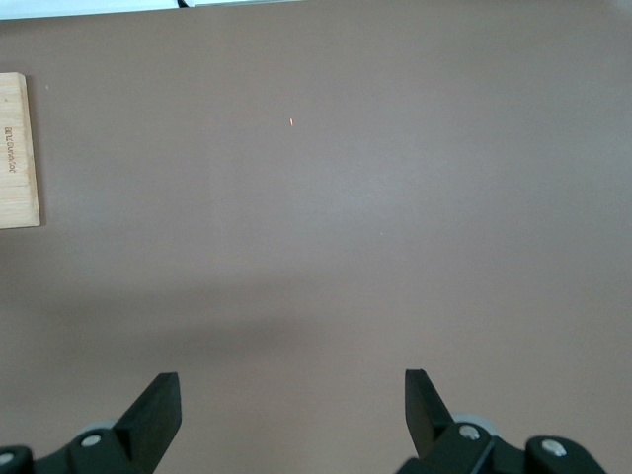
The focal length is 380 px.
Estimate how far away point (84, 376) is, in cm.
61.5
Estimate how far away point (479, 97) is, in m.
0.613
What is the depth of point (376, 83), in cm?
61.0
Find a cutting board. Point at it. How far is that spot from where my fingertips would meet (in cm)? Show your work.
Where the fingertips would meet: pixel (293, 377), depth ≈ 16.4 cm
Cutting board: pixel (18, 149), depth ≈ 58.9 cm
Ahead = object depth − fingertip depth = 58.9 − 16.4 = 42.5 cm
Right of the fingertips ≈ -45.7 cm
Down from the fingertips ≈ -19.8 cm
Distance = √(ahead² + right² + down²) = √(42.5² + (-45.7)² + (-19.8)²) = 65.5 cm
